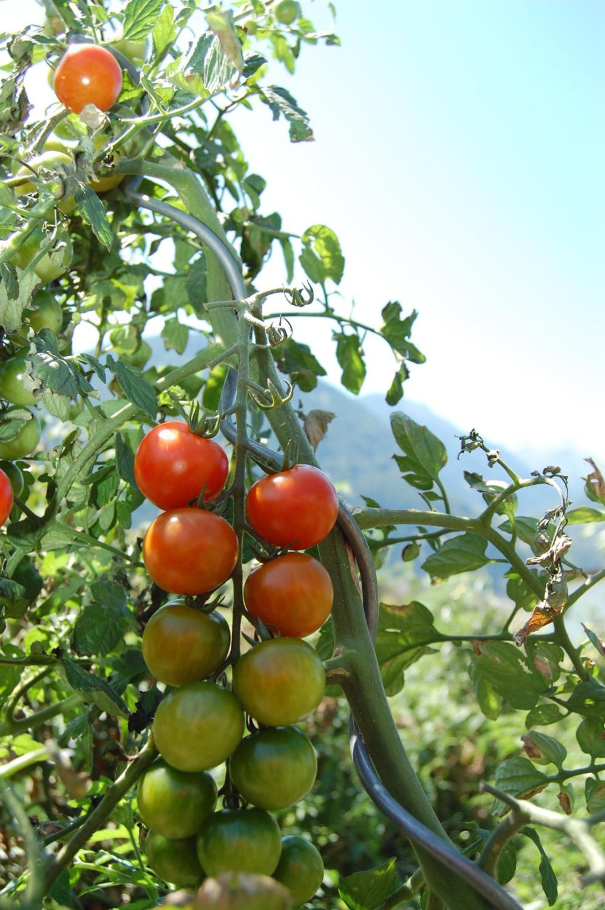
Ranking the spot at (413, 455) and the red tomato at top of plant near (190, 550) by depth, the farther comes out as the spot at (413, 455).
The spot at (413, 455) and the red tomato near (179, 466) sit about 197 millimeters from each other.
The z-distance from the camera to the green tomato near (279, 680) is 348 millimeters.
The camera depth at the unripe green tomato near (273, 767) is 346 millimeters.
The 3D distance between the red tomato at top of plant near (190, 550) and the unripe green tomato near (273, 767) comes to 76 millimeters.
From the viewpoint of this photo, the red tomato near (179, 466) is 378 millimeters away.
The camera depth at the spot at (311, 597) is 372 millimeters.
